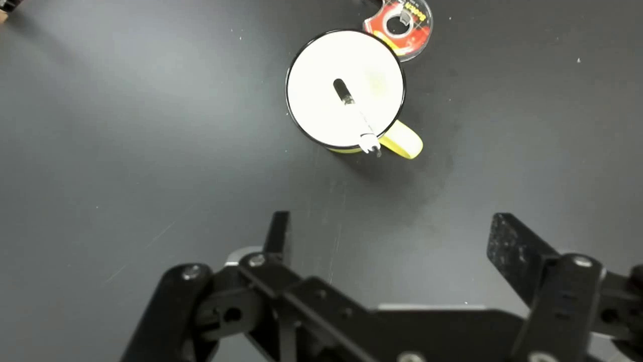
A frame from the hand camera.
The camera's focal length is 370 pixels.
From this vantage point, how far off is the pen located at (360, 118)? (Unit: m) approx. 0.288 m
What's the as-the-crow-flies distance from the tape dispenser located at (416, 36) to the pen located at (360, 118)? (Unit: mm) approx. 126 mm
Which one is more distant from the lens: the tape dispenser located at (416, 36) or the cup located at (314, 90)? the tape dispenser
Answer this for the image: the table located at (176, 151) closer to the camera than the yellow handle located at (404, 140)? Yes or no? no
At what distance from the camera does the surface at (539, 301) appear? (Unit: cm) approx. 8.9 cm
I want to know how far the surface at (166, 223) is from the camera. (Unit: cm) approx. 39.1 cm
